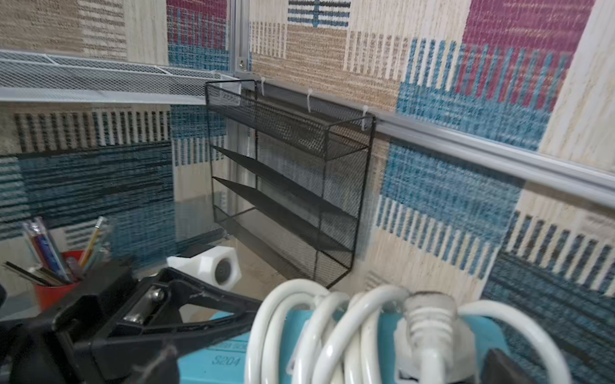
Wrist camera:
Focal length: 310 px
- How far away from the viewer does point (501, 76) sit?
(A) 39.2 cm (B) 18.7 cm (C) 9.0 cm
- (A) 39.2 cm
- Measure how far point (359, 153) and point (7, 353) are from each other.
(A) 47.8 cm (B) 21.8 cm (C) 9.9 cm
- (A) 47.8 cm
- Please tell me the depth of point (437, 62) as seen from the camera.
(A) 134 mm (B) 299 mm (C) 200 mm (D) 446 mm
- (D) 446 mm
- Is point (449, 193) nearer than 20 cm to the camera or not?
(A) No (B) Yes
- (A) No
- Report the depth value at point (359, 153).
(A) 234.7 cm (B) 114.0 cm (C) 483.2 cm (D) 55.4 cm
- (D) 55.4 cm
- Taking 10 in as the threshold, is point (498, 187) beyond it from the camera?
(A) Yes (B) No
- (A) Yes
